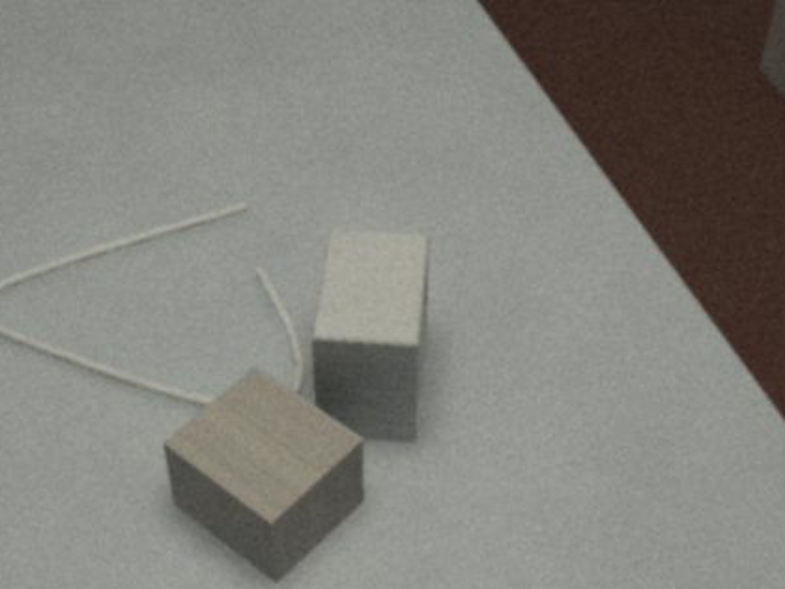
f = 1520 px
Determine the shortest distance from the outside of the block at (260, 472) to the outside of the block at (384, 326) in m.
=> 0.012 metres
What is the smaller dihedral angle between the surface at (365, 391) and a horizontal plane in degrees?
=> 90°
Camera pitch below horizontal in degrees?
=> 47°
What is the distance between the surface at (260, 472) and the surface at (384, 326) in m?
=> 0.081 metres
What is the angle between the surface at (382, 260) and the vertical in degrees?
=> 90°
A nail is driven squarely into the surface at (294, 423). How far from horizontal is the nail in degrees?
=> 90°
